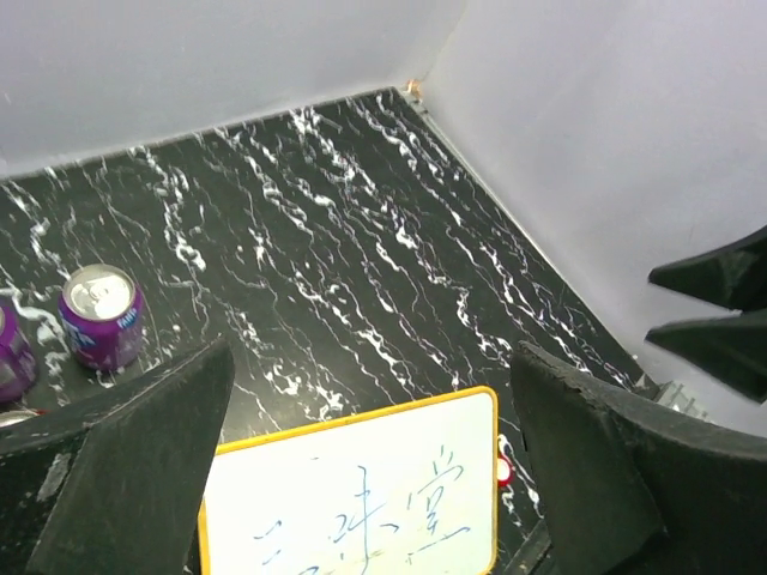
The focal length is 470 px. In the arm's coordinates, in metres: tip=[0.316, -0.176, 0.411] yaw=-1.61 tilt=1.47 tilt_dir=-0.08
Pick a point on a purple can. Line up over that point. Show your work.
Purple can: at (102, 302)
Going straight down, the gripper lands at: (232, 493)
Error right in the picture ≈ -0.132 m
Error up in the picture ≈ 0.142 m
Picture right, in the arm's axes = (cos(yaw), sin(yaw)) = (cos(-1.61), sin(-1.61)) = (-0.039, -0.999)
Picture up, in the arm's axes = (-sin(yaw), cos(yaw)) = (0.999, -0.039)
Move = error right × picture right + error up × picture up = -0.132 × (-0.039, -0.999) + 0.142 × (0.999, -0.039) = (0.147, 0.126) m
Target = tip + move = (0.316, -0.176) + (0.147, 0.126) = (0.463, -0.050) m
Length of the move = √(0.147² + 0.126²) = 0.194 m
Lined up before the move (within 0.02 m)? 0.194 ≥ 0.02, so no
